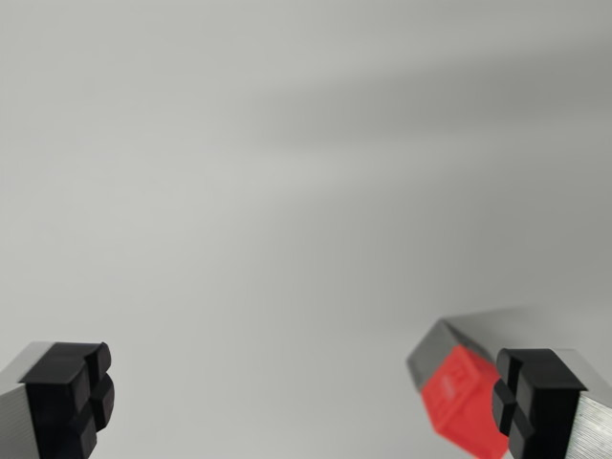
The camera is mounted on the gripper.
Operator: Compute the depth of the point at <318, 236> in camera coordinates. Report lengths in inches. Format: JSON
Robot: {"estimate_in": 17.0}
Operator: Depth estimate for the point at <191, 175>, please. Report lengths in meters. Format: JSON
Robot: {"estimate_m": 0.419}
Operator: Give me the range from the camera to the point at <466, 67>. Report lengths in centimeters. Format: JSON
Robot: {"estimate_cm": 39.9}
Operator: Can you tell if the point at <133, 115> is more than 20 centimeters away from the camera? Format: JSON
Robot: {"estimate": true}
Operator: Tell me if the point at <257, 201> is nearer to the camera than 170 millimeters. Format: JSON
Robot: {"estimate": false}
